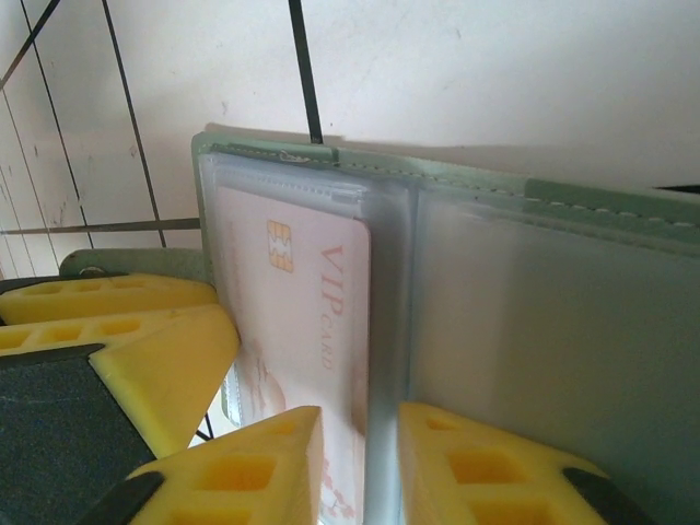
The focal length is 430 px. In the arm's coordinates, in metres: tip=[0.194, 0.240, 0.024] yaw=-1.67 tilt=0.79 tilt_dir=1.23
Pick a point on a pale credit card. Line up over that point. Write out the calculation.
Pale credit card: at (295, 259)
Spot straight below the gripper: (374, 416)
Offset right in the image ≈ -0.024 m
Offset up in the image ≈ 0.033 m
Image right, in the arm's axes = (cos(yaw), sin(yaw)) = (cos(-1.67), sin(-1.67)) = (-0.099, -0.995)
Image up, in the arm's axes = (-sin(yaw), cos(yaw)) = (0.995, -0.099)
Move = offset right * image right + offset up * image up = -0.024 * (-0.099, -0.995) + 0.033 * (0.995, -0.099) = (0.035, 0.021) m
Goal = tip + move = (0.194, 0.240) + (0.035, 0.021) = (0.229, 0.261) m
Length of the move = sqrt(0.035^2 + 0.021^2) = 0.041 m
Lined up to begin with (within 0.02 m)? 0.041 >= 0.02, so no
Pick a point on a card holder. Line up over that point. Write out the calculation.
Card holder: at (536, 301)
Spot straight below the gripper: (374, 416)
Offset right in the image ≈ 0.030 m
Offset up in the image ≈ 0.033 m
Image right, in the arm's axes = (cos(yaw), sin(yaw)) = (cos(-1.67), sin(-1.67)) = (-0.099, -0.995)
Image up, in the arm's axes = (-sin(yaw), cos(yaw)) = (0.995, -0.099)
Move = offset right * image right + offset up * image up = 0.030 * (-0.099, -0.995) + 0.033 * (0.995, -0.099) = (0.030, -0.033) m
Goal = tip + move = (0.194, 0.240) + (0.030, -0.033) = (0.224, 0.207) m
Length of the move = sqrt(0.030^2 + (-0.033)^2) = 0.045 m
Lined up to begin with (within 0.02 m)? 0.045 >= 0.02, so no
